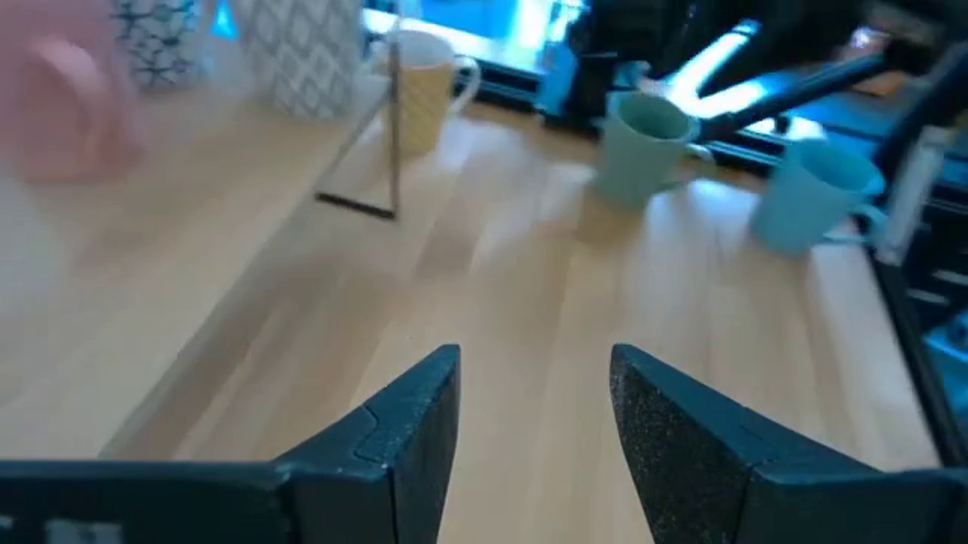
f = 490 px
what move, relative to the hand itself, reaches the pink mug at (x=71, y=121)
Left 23.0 centimeters / up 4.5 centimeters / forward 16.9 centimeters
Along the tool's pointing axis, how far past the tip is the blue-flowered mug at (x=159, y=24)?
24.4 centimeters
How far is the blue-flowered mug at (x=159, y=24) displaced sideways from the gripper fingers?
Left 21.8 centimeters
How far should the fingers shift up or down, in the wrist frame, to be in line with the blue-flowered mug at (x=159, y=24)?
Up 10.1 centimeters
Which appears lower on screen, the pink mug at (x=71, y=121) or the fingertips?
The fingertips
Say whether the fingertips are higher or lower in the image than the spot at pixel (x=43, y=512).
Higher
